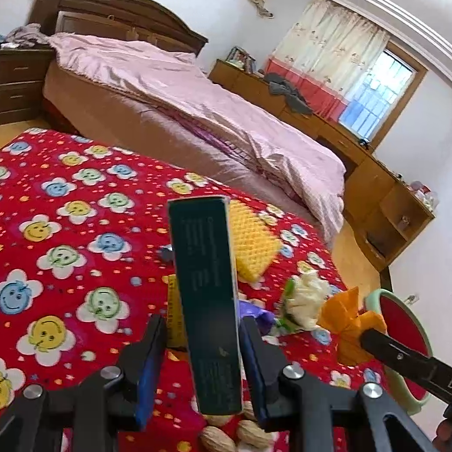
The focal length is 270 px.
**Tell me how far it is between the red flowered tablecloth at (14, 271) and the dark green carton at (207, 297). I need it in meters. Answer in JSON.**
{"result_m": 0.176}

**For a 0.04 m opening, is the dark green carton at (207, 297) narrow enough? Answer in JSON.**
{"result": true}

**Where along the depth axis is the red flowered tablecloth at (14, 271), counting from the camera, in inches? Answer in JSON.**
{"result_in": 6.9}

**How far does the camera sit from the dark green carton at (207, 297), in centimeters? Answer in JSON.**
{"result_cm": 8.8}

